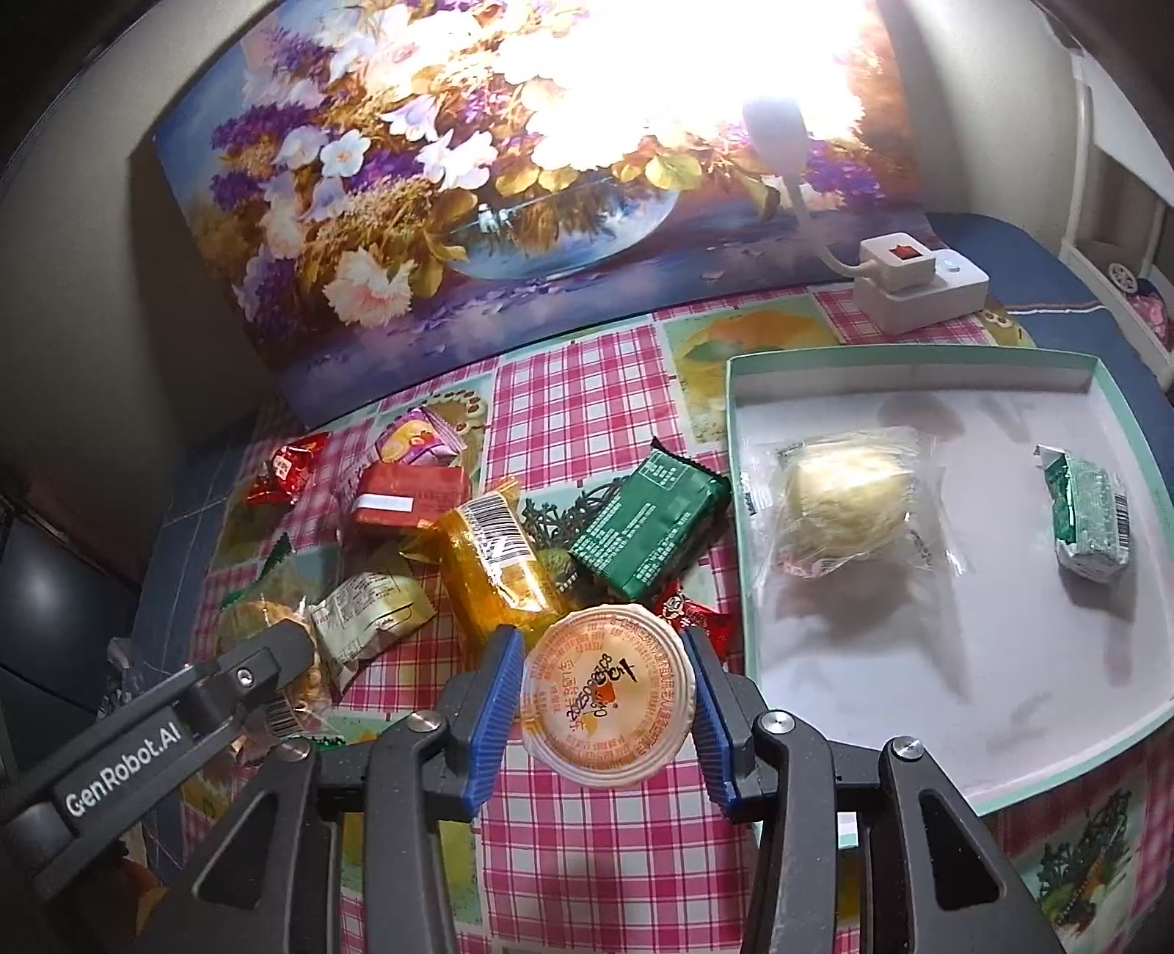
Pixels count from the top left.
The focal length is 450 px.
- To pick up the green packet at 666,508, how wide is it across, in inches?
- 1.9 in wide.
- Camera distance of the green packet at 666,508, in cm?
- The depth is 20.3 cm.
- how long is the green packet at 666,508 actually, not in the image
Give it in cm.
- 7.2 cm or so.
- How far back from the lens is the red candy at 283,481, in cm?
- Approximately 31.3 cm.
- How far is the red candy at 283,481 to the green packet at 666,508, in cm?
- Roughly 31.5 cm in a straight line.
